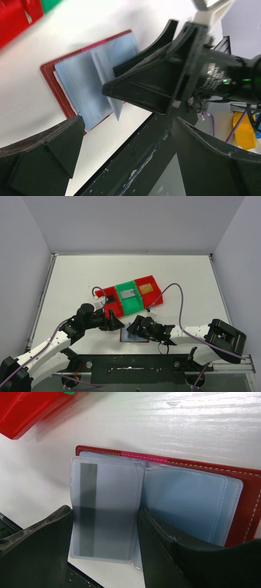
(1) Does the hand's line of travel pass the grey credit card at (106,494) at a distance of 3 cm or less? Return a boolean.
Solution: true
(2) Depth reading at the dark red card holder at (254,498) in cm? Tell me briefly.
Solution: 10.0 cm or so.
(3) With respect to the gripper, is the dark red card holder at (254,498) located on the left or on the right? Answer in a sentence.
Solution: It's right for the dark red card holder at (254,498).
